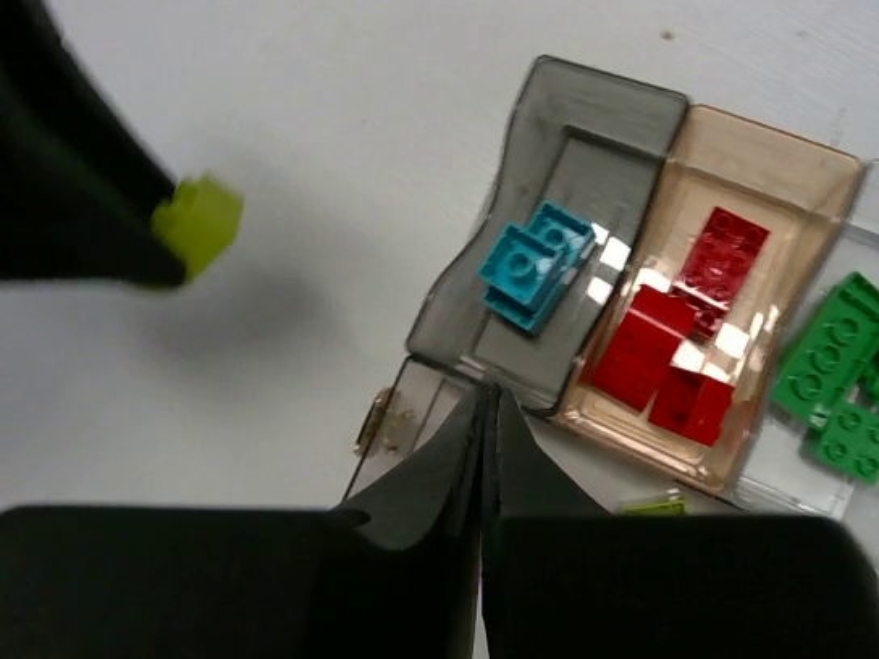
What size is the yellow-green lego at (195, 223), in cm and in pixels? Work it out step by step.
Real size ≈ 3.4 cm
Opposite edges: (169, 250), (230, 189)
Apparent size = √((230 − 169)² + (250 − 189)²) = 86 px
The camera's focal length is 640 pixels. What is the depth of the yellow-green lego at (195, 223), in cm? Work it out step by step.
Distance = focal length × real size ÷ apparent size = 640 × 3.4 ÷ 86 = 25.3 cm
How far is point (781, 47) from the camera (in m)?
0.351
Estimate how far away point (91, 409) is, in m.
0.396
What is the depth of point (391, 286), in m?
0.372
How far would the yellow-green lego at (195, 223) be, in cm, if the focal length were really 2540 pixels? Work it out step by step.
Distance = focal length × real size ÷ apparent size = 2540 × 3.4 ÷ 86 = 100.4 cm
